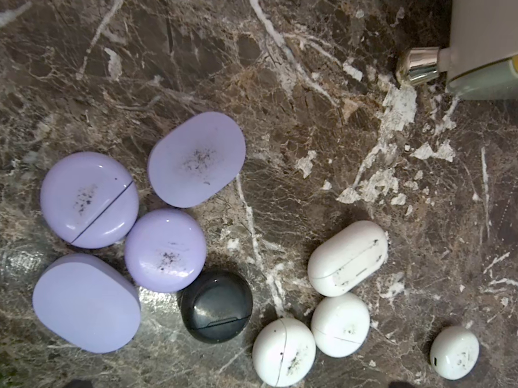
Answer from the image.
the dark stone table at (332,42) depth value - 0.21 m
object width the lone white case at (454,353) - 0.05 m
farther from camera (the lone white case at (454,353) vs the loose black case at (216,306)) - the lone white case
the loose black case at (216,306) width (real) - 0.05 m
